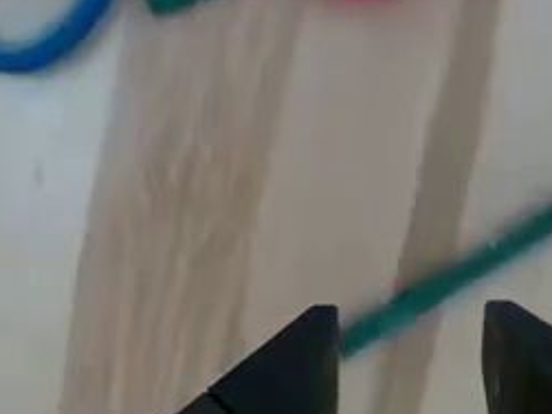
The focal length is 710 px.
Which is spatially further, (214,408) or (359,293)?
(359,293)

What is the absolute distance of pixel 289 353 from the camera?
8.6 cm

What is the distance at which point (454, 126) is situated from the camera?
205 millimetres

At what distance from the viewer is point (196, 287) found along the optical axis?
0.207 m

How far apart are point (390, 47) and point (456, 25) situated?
0.068 ft

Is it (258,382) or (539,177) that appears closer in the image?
(258,382)

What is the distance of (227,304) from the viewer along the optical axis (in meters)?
0.208

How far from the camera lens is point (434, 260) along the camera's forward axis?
0.208 metres

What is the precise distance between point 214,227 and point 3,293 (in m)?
0.061

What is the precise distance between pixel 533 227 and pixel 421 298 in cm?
4.0

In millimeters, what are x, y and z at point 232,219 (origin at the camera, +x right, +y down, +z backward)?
(-12, 4, -205)

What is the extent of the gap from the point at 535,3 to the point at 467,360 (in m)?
0.108

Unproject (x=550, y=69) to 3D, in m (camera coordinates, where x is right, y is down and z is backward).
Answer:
(0.082, -0.041, -0.205)

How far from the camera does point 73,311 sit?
206 millimetres

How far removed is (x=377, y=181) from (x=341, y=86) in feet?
0.095

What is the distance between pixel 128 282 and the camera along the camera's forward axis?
0.676ft

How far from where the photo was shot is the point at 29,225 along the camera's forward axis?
0.204 metres

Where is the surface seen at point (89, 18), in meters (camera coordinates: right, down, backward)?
(-0.048, -0.049, -0.193)

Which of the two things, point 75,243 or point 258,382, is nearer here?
point 258,382

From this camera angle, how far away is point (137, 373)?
0.208 meters

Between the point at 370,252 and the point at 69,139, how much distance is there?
9.0 centimetres
